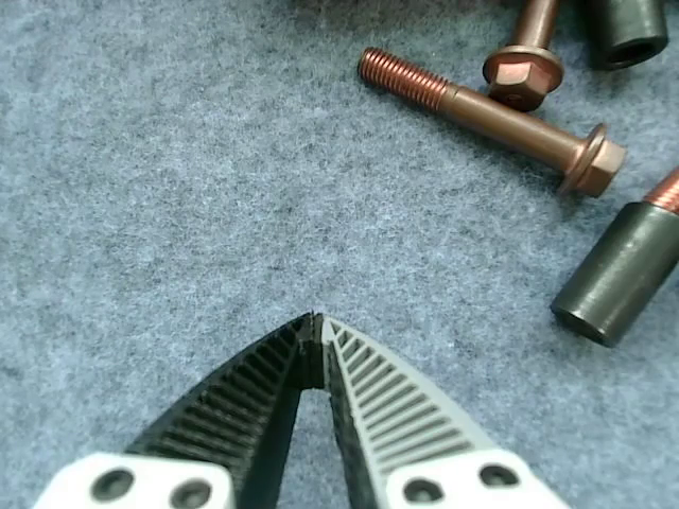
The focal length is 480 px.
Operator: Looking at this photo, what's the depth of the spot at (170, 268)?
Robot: Around 132 millimetres.
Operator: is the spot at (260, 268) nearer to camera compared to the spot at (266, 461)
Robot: No.
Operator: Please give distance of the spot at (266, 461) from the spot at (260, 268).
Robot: Around 55 millimetres.
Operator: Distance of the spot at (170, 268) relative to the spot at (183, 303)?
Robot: Around 10 millimetres.
